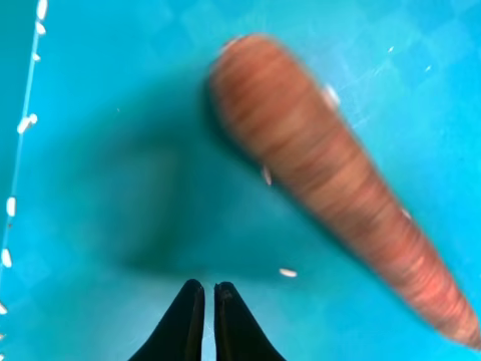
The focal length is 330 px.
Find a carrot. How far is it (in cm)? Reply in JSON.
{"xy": [282, 119], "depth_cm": 10.6}
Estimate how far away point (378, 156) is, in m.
0.11
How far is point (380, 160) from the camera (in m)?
0.11
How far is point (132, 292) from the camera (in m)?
0.12
